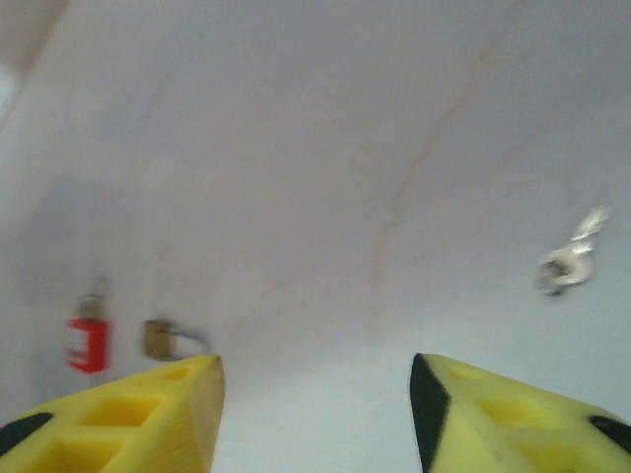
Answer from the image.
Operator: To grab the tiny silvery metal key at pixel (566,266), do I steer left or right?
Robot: right
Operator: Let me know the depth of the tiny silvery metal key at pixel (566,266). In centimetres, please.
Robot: 15.9
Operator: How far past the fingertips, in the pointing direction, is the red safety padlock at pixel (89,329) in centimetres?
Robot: 20.7
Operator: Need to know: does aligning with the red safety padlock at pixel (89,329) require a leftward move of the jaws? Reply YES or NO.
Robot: YES
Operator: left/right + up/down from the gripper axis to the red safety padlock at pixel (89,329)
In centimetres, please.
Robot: left by 21.0, down by 16.3
